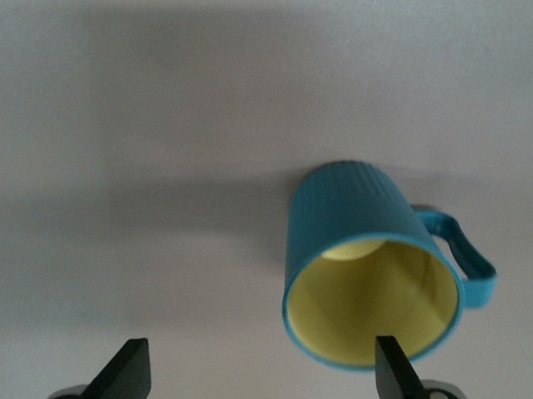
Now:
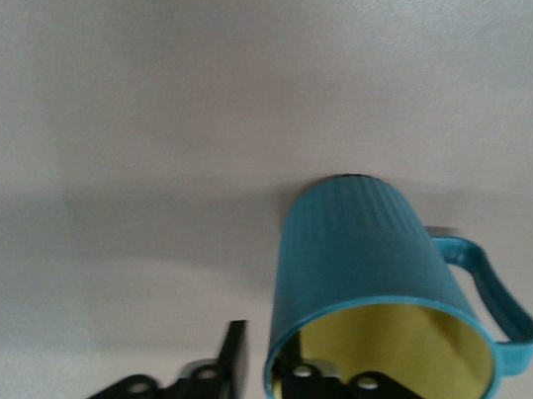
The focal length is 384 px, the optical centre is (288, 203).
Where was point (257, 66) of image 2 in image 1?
[268, 74]
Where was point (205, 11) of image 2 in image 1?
[227, 31]
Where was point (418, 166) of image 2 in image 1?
[400, 154]
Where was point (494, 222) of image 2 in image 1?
[466, 202]
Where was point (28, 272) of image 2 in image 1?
[70, 251]
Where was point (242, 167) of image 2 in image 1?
[256, 157]
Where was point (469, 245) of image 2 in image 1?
[444, 217]
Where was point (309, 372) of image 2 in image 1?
on the gripper
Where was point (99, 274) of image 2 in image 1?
[131, 252]
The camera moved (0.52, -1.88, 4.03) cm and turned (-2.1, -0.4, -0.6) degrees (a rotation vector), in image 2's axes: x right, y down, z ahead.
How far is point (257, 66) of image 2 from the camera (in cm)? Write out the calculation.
Same point in image 1: (268, 74)
Lens distortion: small
Without the rotation = (268, 74) rotated by (2.1, 0.4, 0.6) degrees = (272, 58)
Shift in x = 272 - 257 = 15 px
Pixels from centre = 272 - 288 = -16 px
Depth = (focal length * move right - pixels from centre * move ahead) / shift = (384 * 0.52 - (-16) * 4.03) / 15 = (199.68 - (-64.48)) / 15 = 264.16 / 15 = 17.6 cm
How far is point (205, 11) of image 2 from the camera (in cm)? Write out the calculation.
Same point in image 1: (227, 31)
Lens distortion: small
Without the rotation = (227, 31) rotated by (2.1, 0.4, 0.6) degrees = (231, 13)
Shift in x = 231 - 205 = 26 px
Pixels from centre = 231 - 288 = -57 px
Depth = (focal length * move right - pixels from centre * move ahead) / shift = (384 * 0.52 - (-57) * 4.03) / 26 = (199.68 - (-229.71)) / 26 = 429.39 / 26 = 16.5 cm
